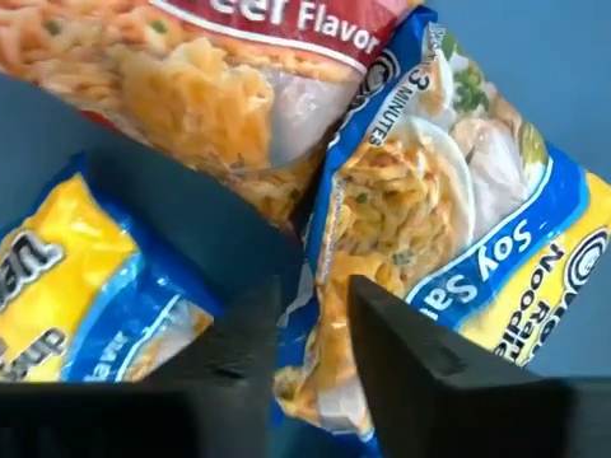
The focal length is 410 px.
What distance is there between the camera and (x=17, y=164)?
0.139 metres

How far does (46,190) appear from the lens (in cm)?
12.7

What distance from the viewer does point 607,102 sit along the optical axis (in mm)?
159

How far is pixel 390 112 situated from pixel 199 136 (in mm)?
48

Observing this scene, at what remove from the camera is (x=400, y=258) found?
115 millimetres

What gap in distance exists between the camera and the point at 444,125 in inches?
4.34

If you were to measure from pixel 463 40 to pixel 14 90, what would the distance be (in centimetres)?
15.6

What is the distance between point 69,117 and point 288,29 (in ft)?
0.291

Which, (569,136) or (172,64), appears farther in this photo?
(569,136)

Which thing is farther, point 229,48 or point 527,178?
point 527,178

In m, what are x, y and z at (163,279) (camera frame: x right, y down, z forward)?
(-0.046, 0.016, 0.133)

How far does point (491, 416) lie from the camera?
50mm

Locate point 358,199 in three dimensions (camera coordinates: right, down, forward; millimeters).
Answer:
(13, -8, 108)

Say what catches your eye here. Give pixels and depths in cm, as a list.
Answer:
- red-orange packet (197, 76): 9.2 cm
- yellow-blue soy sauce packet (476, 216): 11.7 cm

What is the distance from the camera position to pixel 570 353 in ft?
0.591

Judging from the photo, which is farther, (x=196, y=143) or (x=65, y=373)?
(x=65, y=373)

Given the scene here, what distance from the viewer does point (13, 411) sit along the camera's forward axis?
0.033 metres

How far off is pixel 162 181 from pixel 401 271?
0.289 ft
